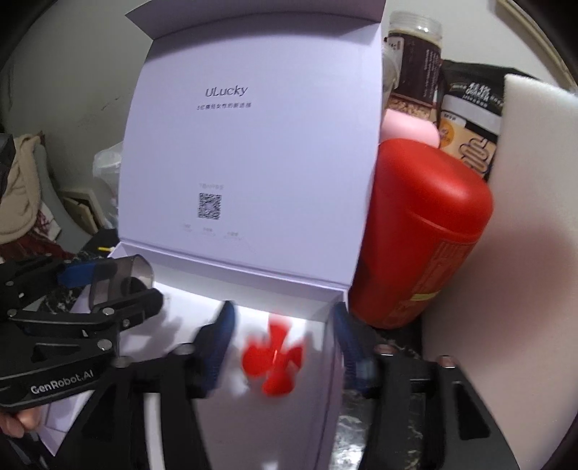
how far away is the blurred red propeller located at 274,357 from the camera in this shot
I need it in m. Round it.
~0.16 meters

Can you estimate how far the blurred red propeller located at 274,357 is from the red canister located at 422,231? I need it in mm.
~137 millimeters

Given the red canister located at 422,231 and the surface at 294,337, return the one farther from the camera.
the surface at 294,337

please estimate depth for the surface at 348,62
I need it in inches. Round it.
~4 inches

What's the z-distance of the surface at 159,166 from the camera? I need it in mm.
~155 millimeters

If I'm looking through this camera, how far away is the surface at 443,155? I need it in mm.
~128 millimeters

